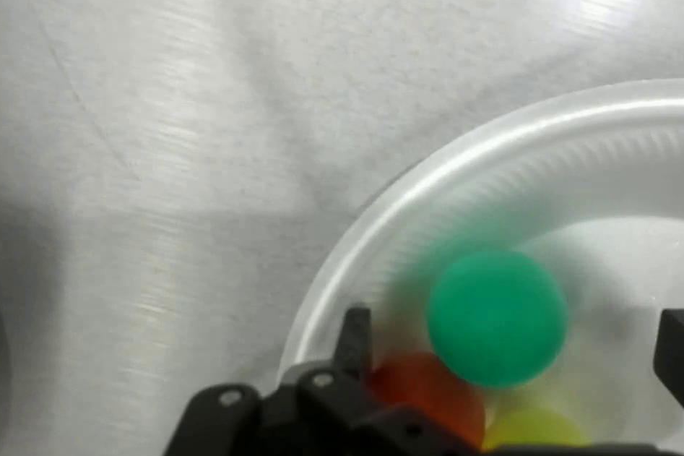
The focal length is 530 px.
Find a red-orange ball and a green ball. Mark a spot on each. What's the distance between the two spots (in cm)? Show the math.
Red-orange ball: at (411, 381), depth ~ 14.9 cm
Green ball: at (498, 306), depth ~ 14.5 cm
Offset across the image ~ 3.2 cm
Depth offset = 14.9 - 14.5 = 0.4 cm
Straight-line distance = sqrt(offset across the image**2 + depth offset**2) = sqrt(3.2**2 + 0.4**2) = 3.2 cm
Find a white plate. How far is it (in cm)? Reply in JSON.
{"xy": [677, 187], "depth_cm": 15.4}
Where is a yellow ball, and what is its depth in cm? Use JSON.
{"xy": [526, 426], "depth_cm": 17.5}
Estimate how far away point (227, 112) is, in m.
0.165
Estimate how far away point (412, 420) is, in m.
0.095
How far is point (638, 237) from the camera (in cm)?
16.6
